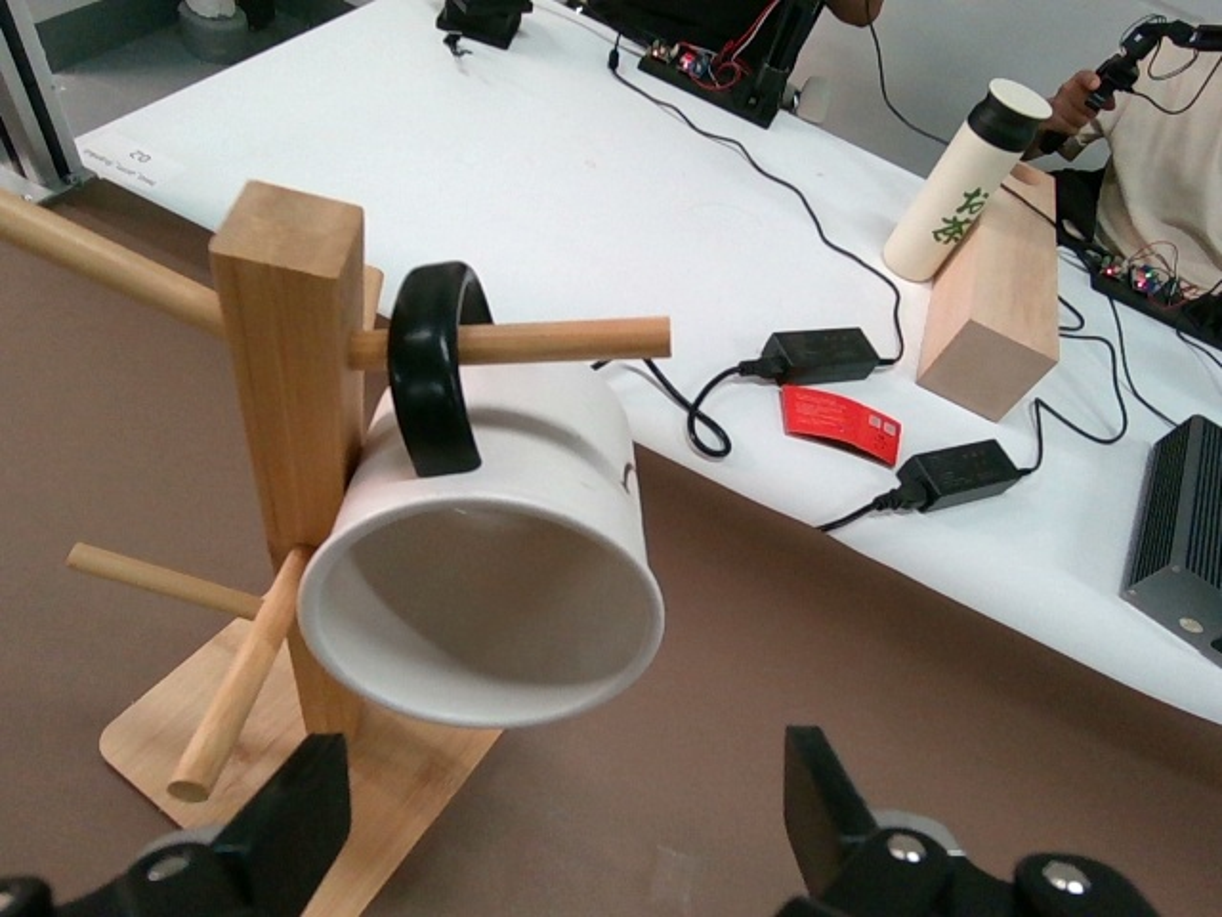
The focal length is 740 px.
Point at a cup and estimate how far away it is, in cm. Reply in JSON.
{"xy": [485, 597], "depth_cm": 24.2}
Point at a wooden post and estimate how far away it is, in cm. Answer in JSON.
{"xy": [287, 249], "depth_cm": 15.2}
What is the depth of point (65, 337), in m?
0.511
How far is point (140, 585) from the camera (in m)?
0.281
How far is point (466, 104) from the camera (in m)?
0.838
